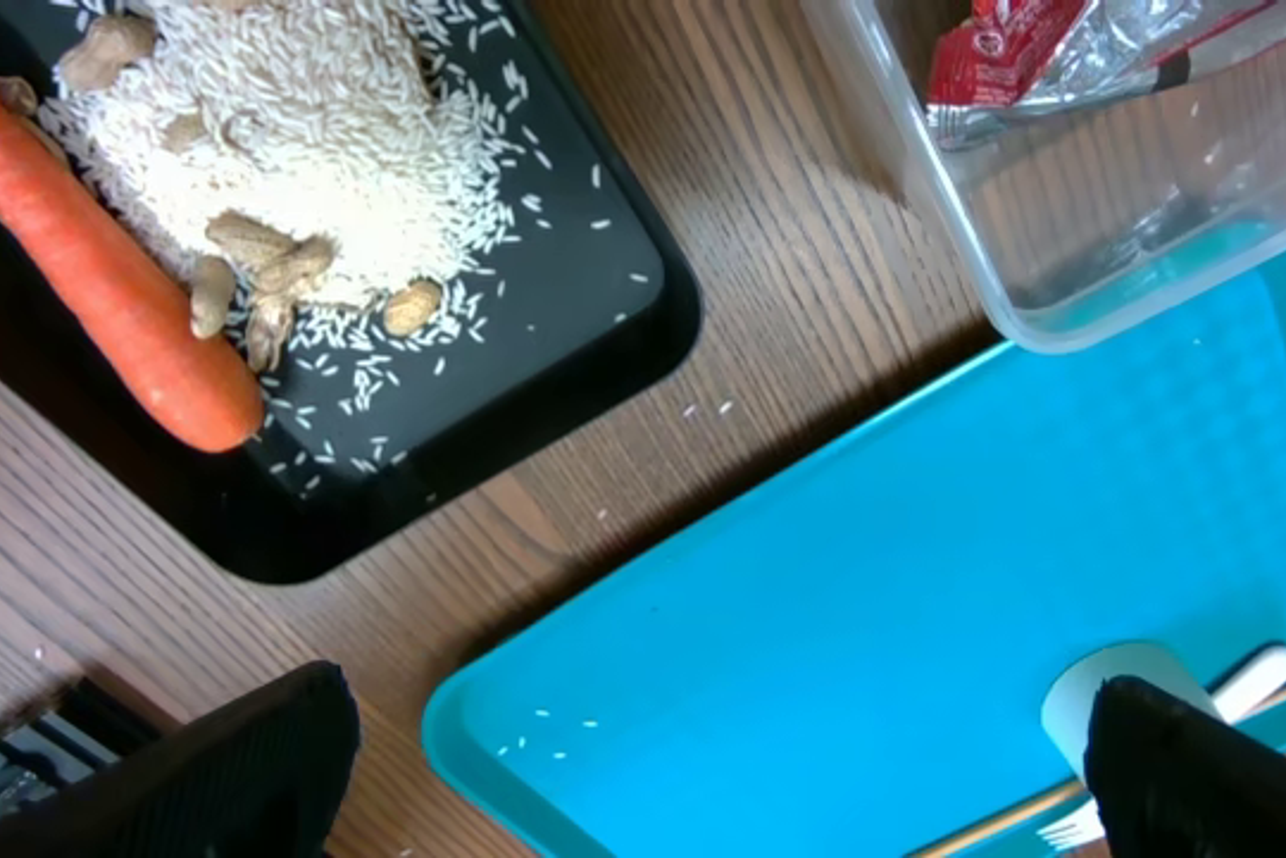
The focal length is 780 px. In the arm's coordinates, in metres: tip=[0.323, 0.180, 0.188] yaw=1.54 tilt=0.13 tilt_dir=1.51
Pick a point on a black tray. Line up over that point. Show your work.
Black tray: at (591, 330)
Spot straight below the gripper: (652, 279)
Error right in the image ≈ -0.022 m
Error up in the image ≈ -0.018 m
Image right, in the arm's axes = (cos(yaw), sin(yaw)) = (cos(1.54), sin(1.54)) = (0.031, 1.000)
Image up, in the arm's axes = (-sin(yaw), cos(yaw)) = (-1.000, 0.031)
Move = error right * image right + error up * image up = -0.022 * (0.031, 1.000) + (-0.018) * (-1.000, 0.031) = (0.017, -0.023) m
Target = tip + move = (0.323, 0.180) + (0.017, -0.023) = (0.340, 0.157) m
Length of the move = sqrt(0.017^2 + (-0.023)^2) = 0.029 m
Already lined up (within 0.02 m)? 0.029 >= 0.02, so no
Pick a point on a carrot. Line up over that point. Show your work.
Carrot: at (184, 372)
Spot straight below the gripper: (652, 279)
Error right in the image ≈ -0.146 m
Error up in the image ≈ -0.019 m
Image right, in the arm's axes = (cos(yaw), sin(yaw)) = (cos(1.54), sin(1.54)) = (0.031, 1.000)
Image up, in the arm's axes = (-sin(yaw), cos(yaw)) = (-1.000, 0.031)
Move = error right * image right + error up * image up = -0.146 * (0.031, 1.000) + (-0.019) * (-1.000, 0.031) = (0.014, -0.147) m
Target = tip + move = (0.323, 0.180) + (0.014, -0.147) = (0.337, 0.033) m
Length of the move = sqrt(0.014^2 + (-0.147)^2) = 0.148 m
Already lined up (within 0.02 m)? 0.148 >= 0.02, so no
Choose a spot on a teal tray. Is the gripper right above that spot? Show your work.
Teal tray: at (772, 699)
Spot straight below the gripper: (652, 279)
Error right in the image ≈ 0.051 m
Error up in the image ≈ -0.204 m
Image right, in the arm's axes = (cos(yaw), sin(yaw)) = (cos(1.54), sin(1.54)) = (0.031, 1.000)
Image up, in the arm's axes = (-sin(yaw), cos(yaw)) = (-1.000, 0.031)
Move = error right * image right + error up * image up = 0.051 * (0.031, 1.000) + (-0.204) * (-1.000, 0.031) = (0.206, 0.045) m
Target = tip + move = (0.323, 0.180) + (0.206, 0.045) = (0.529, 0.225) m
Length of the move = sqrt(0.206^2 + 0.045^2) = 0.211 m
Lined up (within 0.02 m)? 0.211 >= 0.02, so no
